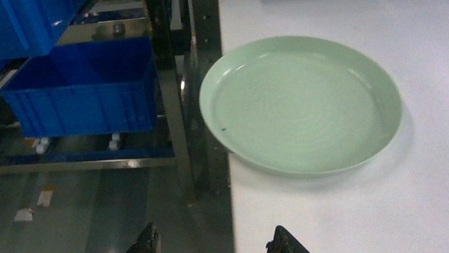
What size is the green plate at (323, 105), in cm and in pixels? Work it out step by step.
Actual size ≈ 19.1 cm
Edge pixels: (200, 105), (402, 105)
Size in the image = 402 − 200 = 202 px
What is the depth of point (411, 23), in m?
0.435
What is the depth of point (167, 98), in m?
0.785
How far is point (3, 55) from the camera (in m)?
0.511
